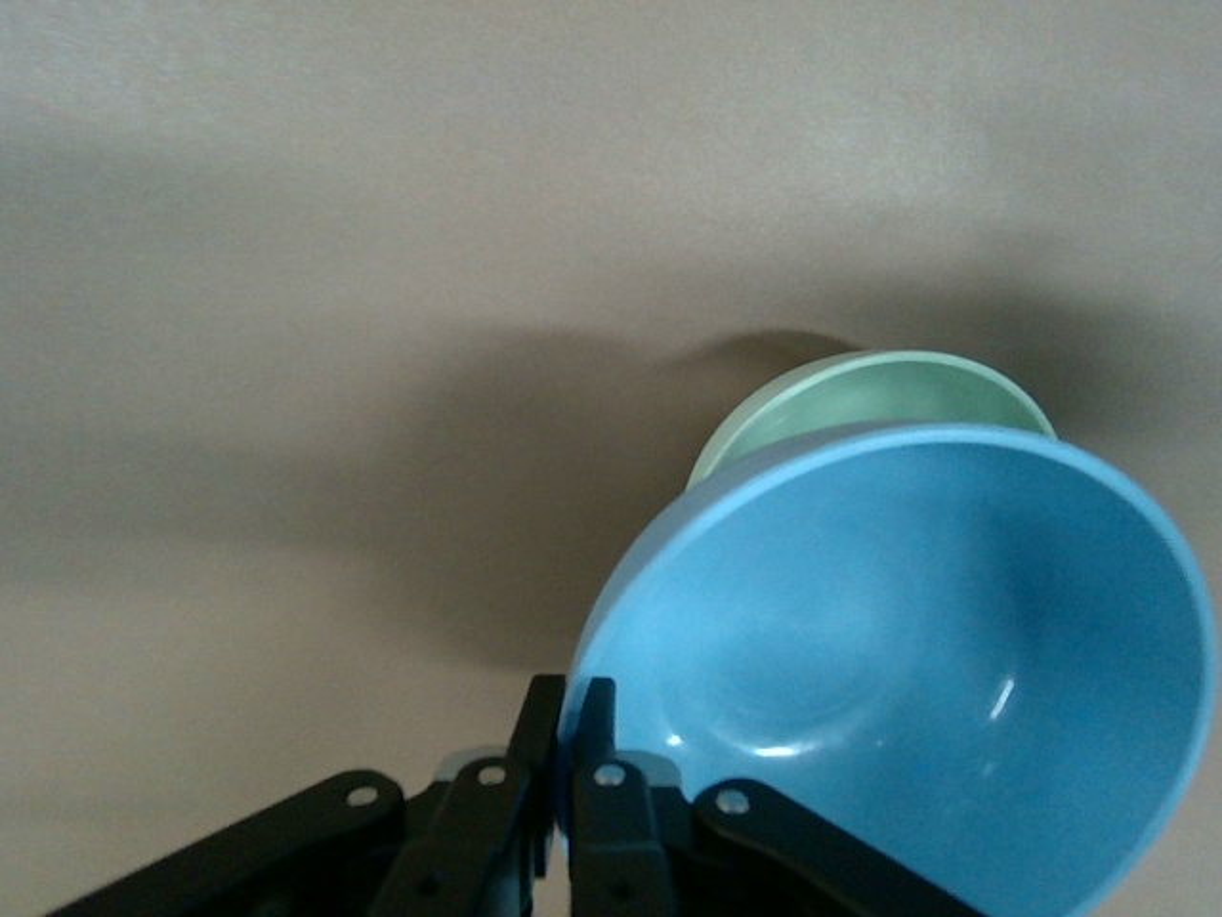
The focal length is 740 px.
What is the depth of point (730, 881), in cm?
10.6
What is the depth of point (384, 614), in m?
0.29
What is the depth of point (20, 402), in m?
0.24
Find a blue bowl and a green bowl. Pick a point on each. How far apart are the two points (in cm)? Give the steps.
Blue bowl: at (940, 631), depth ≈ 19.5 cm
Green bowl: at (867, 386), depth ≈ 24.5 cm
Offset in the image plane ≈ 7.0 cm
Depth offset = 24.5 - 19.5 = 5.0 cm
Total distance = √(offset in the image plane² + depth offset²) = √(7.0² + 5.0²) = 8.6 cm
